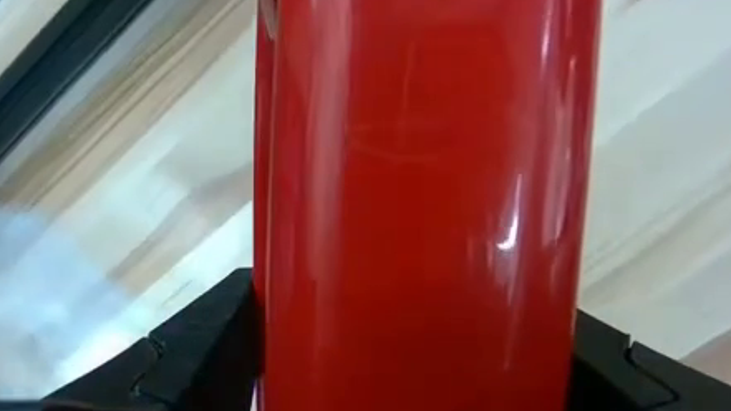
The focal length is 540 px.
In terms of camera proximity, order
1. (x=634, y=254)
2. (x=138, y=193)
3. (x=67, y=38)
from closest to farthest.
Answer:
(x=67, y=38) < (x=138, y=193) < (x=634, y=254)

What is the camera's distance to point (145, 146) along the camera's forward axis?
245mm

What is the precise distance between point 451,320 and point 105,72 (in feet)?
0.727

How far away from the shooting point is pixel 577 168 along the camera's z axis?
6.7 cm

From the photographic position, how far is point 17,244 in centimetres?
25.4

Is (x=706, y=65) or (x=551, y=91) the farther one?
(x=706, y=65)

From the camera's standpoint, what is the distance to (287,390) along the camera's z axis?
70 millimetres

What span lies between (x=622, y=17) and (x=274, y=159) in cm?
22.7

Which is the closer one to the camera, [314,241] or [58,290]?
[314,241]

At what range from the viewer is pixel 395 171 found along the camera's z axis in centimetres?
6.4

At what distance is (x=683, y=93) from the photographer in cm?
25.8

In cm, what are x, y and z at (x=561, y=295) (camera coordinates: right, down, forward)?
(2.4, 1.1, 6.8)

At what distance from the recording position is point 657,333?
0.992 ft

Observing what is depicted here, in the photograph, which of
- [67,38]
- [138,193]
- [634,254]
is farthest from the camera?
[634,254]

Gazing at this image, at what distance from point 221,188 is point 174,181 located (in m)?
0.022

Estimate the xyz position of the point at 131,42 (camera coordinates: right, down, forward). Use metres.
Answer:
(-0.103, -0.072, 0.229)

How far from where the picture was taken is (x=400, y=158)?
64mm

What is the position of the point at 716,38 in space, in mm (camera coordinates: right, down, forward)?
(156, -74, 251)

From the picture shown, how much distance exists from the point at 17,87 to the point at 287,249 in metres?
0.220

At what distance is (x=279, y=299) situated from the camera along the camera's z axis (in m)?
0.070

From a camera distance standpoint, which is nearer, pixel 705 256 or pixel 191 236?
pixel 191 236

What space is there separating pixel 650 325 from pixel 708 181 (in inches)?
3.23

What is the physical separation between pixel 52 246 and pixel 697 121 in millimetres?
318
